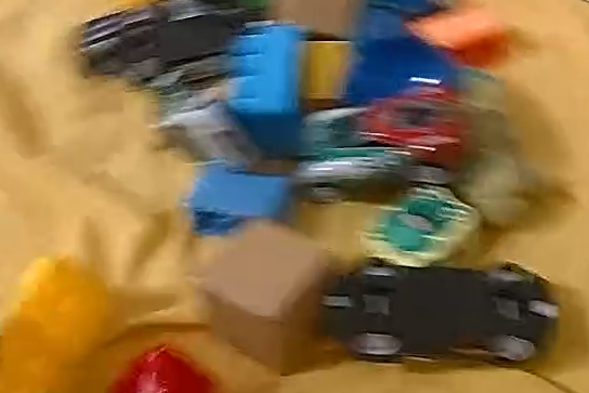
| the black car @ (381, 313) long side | 6.8 centimeters |
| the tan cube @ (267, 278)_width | 3.5 centimeters |
